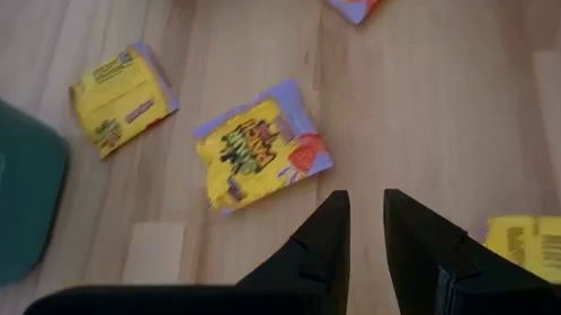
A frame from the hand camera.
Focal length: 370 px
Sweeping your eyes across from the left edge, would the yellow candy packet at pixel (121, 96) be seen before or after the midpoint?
before
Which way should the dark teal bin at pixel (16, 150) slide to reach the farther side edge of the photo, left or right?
right
